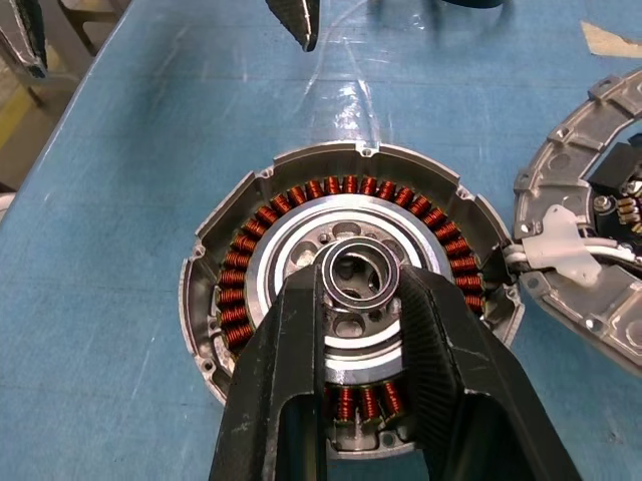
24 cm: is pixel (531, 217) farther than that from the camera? No
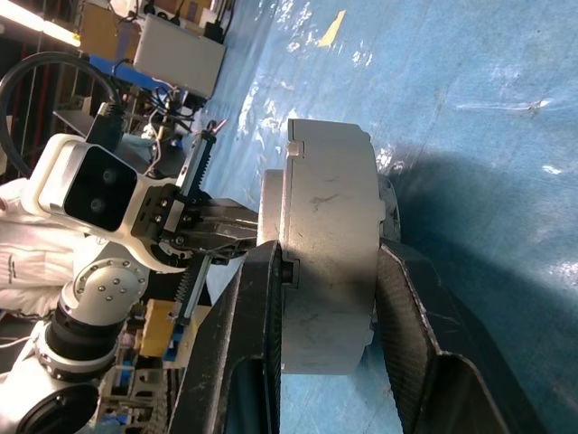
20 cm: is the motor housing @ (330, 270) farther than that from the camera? No
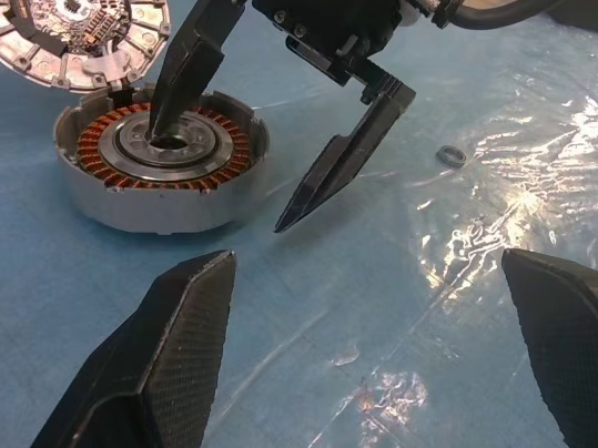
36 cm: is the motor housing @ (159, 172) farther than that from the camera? No
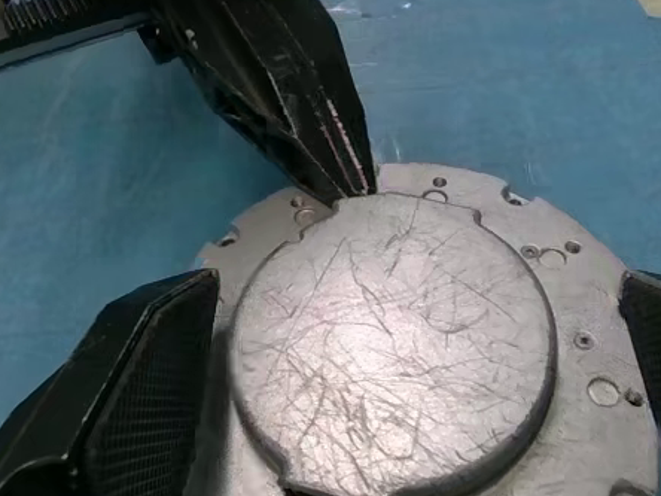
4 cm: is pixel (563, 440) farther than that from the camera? Yes
